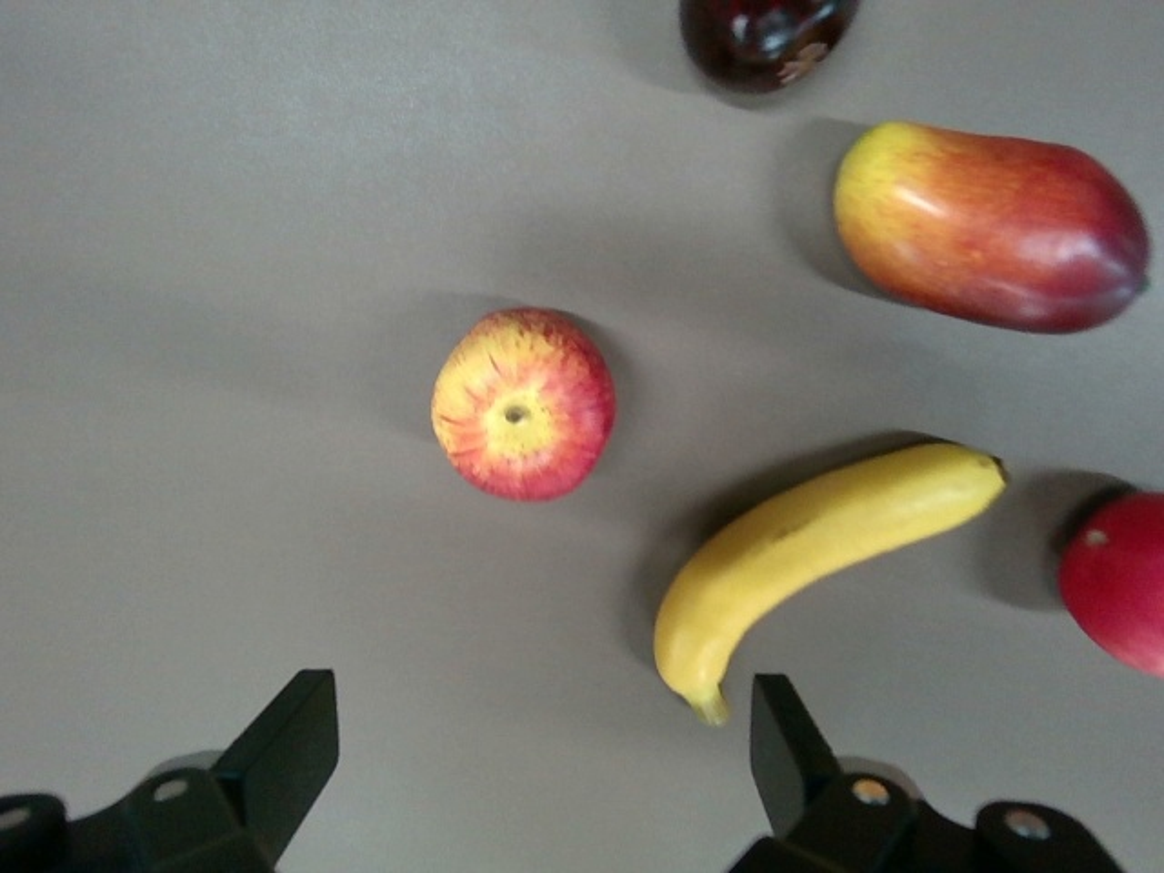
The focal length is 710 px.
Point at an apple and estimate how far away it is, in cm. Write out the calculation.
Location: (522, 395)
Opposite edges: (476, 486), (573, 324)
Apparent span = √((573 - 476)² + (486 - 324)²) = 189 px
True span ≈ 7.4 cm
Distance = focal length · true span / apparent span = 710 · 7.4 / 189 = 27.8 cm
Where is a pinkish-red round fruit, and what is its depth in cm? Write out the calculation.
Location: (1113, 555)
Opposite edges: (1111, 501), (1111, 653)
Apparent span = 653 - 501 = 152 px
True span ≈ 6.7 cm
Distance = focal length · true span / apparent span = 710 · 6.7 / 152 = 31.3 cm
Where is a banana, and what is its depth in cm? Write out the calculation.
Location: (870, 508)
Opposite edges: (660, 676), (946, 442)
Apparent span = √((946 - 660)² + (676 - 442)²) = 370 px
True span ≈ 17.1 cm
Distance = focal length · true span / apparent span = 710 · 17.1 / 370 = 32.8 cm
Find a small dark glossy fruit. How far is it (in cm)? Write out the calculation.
Location: (753, 46)
Opposite edges: (686, 46), (833, 46)
Apparent span = 833 - 686 = 147 px
True span ≈ 5.0 cm
Distance = focal length · true span / apparent span = 710 · 5.0 / 147 = 24.1 cm
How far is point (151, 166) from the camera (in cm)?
29.3
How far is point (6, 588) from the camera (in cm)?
36.5
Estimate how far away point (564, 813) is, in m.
0.41
